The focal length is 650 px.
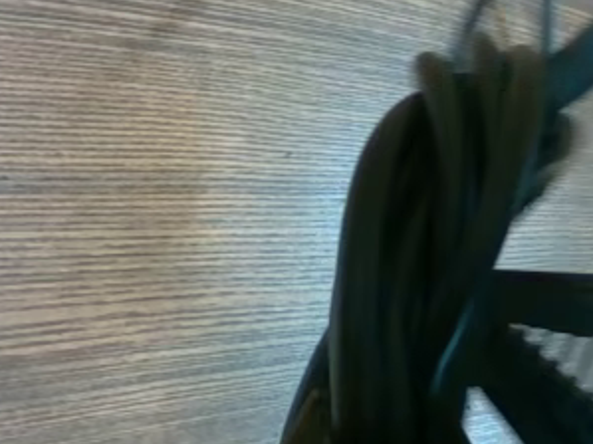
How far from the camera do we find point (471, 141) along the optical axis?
9.6 cm

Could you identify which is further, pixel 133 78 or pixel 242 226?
pixel 242 226

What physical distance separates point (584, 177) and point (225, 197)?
0.202 m

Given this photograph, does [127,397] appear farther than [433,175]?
Yes

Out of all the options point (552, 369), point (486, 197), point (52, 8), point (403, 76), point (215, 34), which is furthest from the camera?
point (403, 76)

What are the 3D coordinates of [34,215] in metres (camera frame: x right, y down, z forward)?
(-0.080, -0.002, 0.212)

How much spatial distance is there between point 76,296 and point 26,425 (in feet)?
0.143

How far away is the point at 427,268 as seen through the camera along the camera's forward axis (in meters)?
0.090

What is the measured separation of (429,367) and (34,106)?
164mm

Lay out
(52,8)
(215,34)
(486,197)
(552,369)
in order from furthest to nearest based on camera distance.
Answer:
(215,34) → (52,8) → (552,369) → (486,197)

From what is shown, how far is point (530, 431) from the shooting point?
5.51 inches

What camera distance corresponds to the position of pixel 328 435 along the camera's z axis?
78 millimetres

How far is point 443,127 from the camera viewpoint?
0.320 feet

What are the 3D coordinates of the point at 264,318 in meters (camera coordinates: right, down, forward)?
(-0.011, 0.037, 0.255)

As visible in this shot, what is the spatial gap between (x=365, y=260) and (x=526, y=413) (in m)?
0.077

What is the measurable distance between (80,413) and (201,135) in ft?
0.335

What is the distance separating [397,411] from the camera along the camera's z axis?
81mm

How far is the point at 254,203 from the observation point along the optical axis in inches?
9.65

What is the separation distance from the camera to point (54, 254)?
0.217 m

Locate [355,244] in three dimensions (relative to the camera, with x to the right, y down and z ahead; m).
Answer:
(0.009, 0.003, 0.091)

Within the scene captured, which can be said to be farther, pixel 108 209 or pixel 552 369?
pixel 108 209

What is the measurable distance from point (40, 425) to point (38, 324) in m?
0.034

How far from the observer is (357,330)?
0.279 feet
